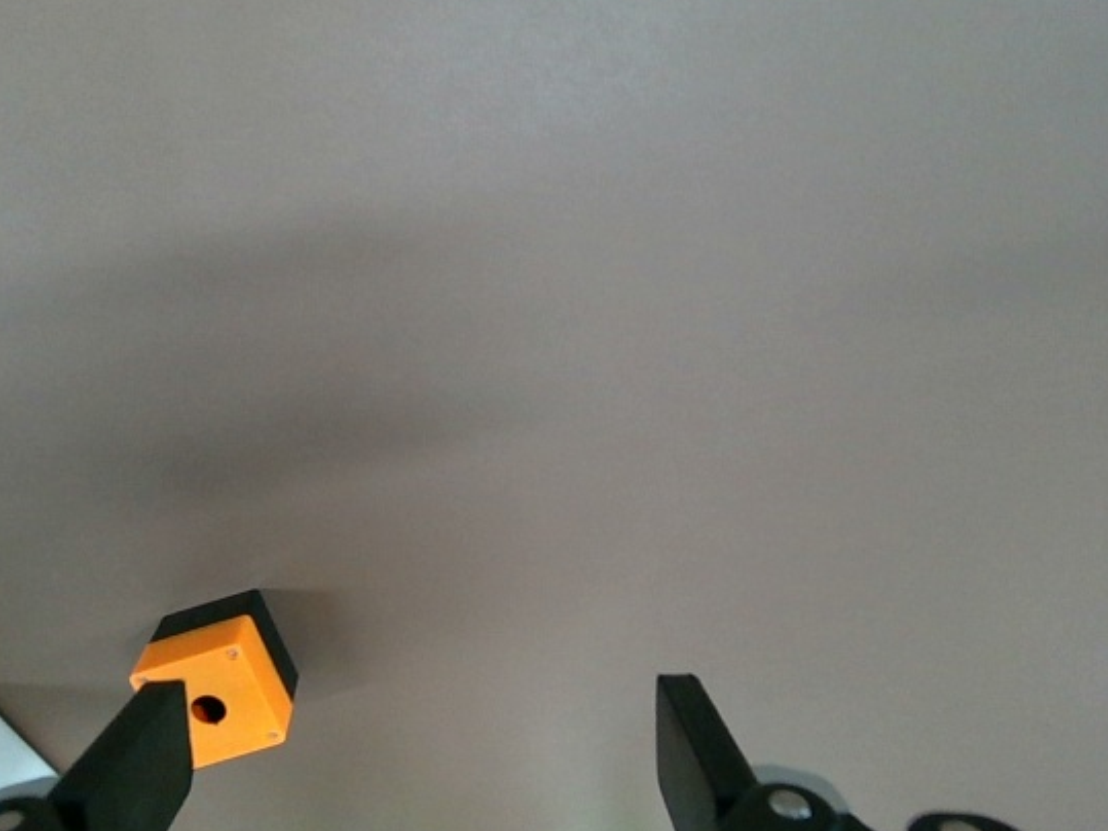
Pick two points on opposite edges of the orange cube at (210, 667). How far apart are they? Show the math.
True span ≈ 9.9 cm
Endpoints: (191, 608), (239, 755)
Span in the image = √((239 − 191)² + (755 − 608)²) = 155 px
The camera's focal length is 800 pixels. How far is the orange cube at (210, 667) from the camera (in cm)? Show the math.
Depth = focal length × true span / span in the image = 800 × 9.9 / 155 = 51.1 cm
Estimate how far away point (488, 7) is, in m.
0.432
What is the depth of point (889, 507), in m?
0.548
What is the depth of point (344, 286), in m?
0.476
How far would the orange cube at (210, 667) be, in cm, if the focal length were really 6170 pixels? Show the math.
Depth = focal length × true span / span in the image = 6170 × 9.9 / 155 = 394.1 cm
